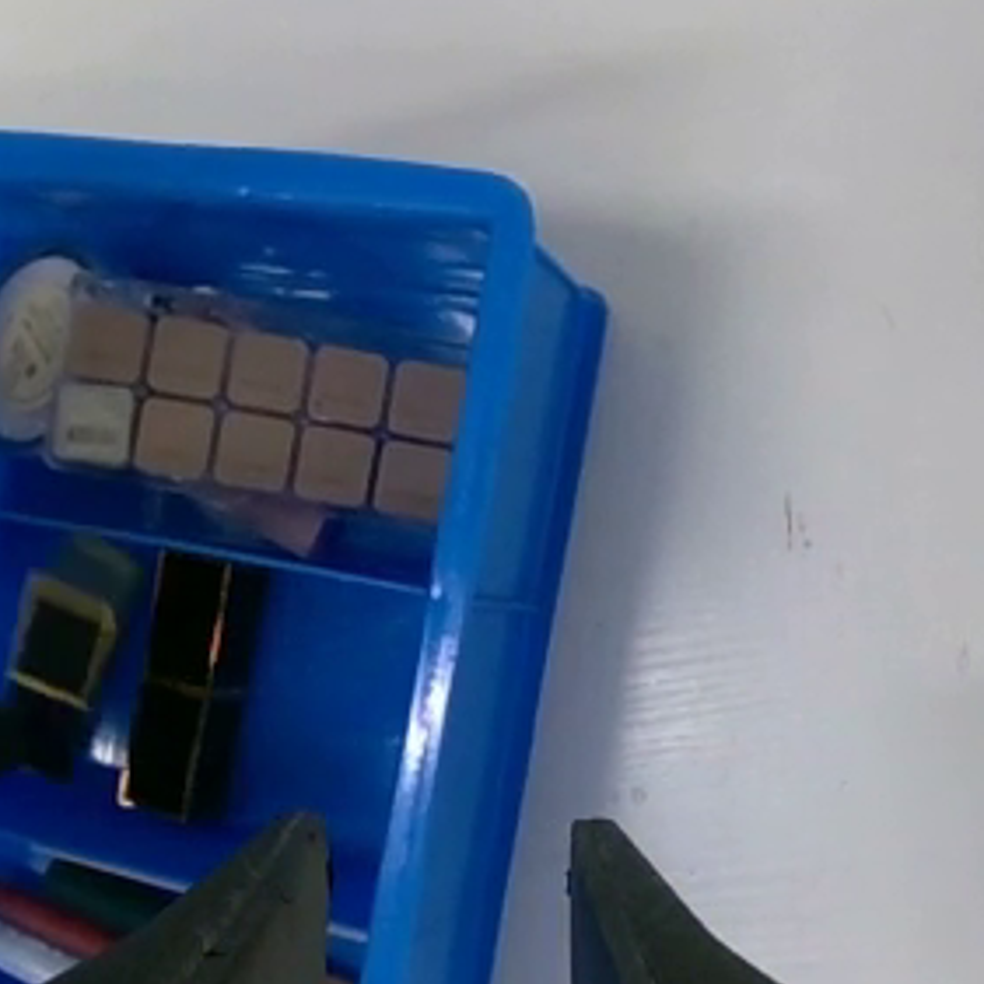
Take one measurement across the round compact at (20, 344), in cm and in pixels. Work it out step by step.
Real span ≈ 5.1 cm
Edge pixels: (5, 439), (35, 259)
Span in pixels = √((35 − 5)² + (439 − 259)²) = 182 px
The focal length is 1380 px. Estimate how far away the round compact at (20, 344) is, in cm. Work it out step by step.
Depth = focal length × real span ÷ span in pixels = 1380 × 5.1 ÷ 182 = 38.7 cm
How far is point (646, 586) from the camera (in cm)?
36.7
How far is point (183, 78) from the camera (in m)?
0.41
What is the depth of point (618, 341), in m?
0.37
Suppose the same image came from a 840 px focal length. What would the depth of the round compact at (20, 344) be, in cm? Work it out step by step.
Depth = focal length × real span ÷ span in pixels = 840 × 5.1 ÷ 182 = 23.5 cm
